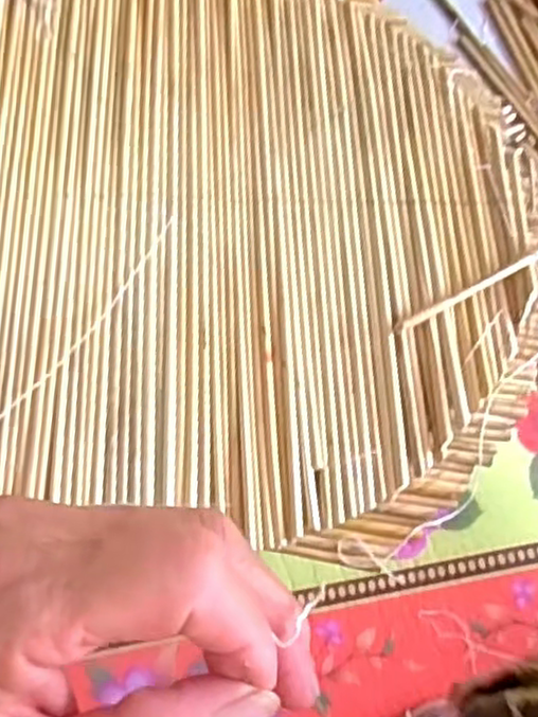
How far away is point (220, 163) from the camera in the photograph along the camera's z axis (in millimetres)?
633

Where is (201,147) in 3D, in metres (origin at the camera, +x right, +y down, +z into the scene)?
(-0.060, -0.178, 0.638)

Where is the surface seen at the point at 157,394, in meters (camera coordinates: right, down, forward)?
(-0.085, 0.028, 0.544)

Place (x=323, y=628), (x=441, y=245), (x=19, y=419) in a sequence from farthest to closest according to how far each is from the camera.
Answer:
1. (x=323, y=628)
2. (x=441, y=245)
3. (x=19, y=419)

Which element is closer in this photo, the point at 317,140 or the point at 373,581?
the point at 317,140

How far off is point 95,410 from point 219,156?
247 mm

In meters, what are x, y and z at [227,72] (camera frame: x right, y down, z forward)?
(-0.041, -0.254, 0.675)

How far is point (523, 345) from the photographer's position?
1.965ft

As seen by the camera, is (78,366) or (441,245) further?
(441,245)

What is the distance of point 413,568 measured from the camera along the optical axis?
28.98 inches

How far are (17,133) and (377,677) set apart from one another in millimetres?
583

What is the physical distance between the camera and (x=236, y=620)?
0.163 m

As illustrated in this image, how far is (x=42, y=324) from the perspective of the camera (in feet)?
1.834

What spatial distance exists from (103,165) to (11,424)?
0.774ft

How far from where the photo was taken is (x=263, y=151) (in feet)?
2.111

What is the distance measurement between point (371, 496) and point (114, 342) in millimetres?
221

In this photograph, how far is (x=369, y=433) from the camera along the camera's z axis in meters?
0.549

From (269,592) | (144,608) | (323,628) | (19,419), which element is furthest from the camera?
(323,628)

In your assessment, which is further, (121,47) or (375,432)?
(121,47)

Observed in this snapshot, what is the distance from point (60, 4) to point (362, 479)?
0.508 metres

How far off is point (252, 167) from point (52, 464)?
0.300 m

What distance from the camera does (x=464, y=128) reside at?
2.184 ft

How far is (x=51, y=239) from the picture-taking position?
23.17 inches
